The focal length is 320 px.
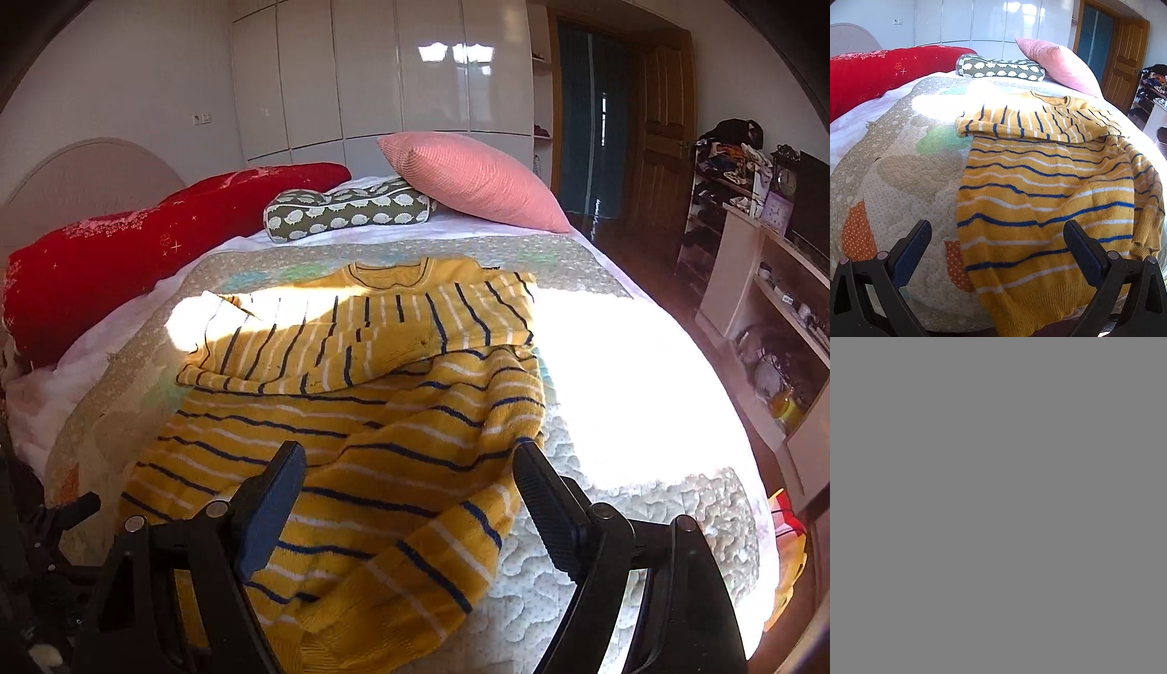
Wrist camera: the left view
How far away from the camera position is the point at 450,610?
0.13 meters

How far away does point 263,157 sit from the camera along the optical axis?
187.9 cm

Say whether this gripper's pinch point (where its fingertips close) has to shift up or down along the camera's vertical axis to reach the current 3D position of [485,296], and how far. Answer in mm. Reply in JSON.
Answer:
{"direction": "up", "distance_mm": 111}

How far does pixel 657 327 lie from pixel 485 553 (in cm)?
38.4

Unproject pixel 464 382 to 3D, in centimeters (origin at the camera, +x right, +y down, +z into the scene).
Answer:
(4.8, 2.1, 27.4)

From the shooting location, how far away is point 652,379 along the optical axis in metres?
0.28

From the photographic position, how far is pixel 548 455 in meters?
0.23

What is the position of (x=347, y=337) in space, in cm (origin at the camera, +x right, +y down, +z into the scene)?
(-6.3, -2.0, 32.7)

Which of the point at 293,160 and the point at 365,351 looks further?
the point at 293,160

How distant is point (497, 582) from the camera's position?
0.16 metres

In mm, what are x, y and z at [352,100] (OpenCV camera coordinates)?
(-373, -1686, 1570)

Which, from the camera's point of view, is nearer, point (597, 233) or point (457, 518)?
point (457, 518)

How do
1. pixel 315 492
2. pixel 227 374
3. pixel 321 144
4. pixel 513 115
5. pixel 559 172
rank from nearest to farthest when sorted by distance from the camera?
pixel 315 492, pixel 227 374, pixel 513 115, pixel 321 144, pixel 559 172

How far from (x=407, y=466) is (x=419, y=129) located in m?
2.14

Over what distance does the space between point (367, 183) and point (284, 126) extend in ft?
4.34

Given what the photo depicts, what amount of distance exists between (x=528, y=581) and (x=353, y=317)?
0.33 meters

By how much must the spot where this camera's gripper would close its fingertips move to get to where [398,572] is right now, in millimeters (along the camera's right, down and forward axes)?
(-7, 80, 16)

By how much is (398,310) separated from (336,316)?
0.08m

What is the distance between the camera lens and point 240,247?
0.65m

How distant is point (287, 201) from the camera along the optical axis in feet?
2.11

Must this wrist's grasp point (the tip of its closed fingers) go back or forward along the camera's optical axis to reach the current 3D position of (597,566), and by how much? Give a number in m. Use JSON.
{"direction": "back", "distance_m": 0.078}

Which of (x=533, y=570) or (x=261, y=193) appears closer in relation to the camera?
(x=533, y=570)

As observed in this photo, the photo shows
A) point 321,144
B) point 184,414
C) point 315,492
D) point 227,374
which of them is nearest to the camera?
point 315,492

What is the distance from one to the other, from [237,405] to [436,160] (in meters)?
0.50

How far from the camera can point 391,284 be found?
0.46 meters

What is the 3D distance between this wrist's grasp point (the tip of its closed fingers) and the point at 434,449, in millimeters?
99

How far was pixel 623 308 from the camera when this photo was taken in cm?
36.5
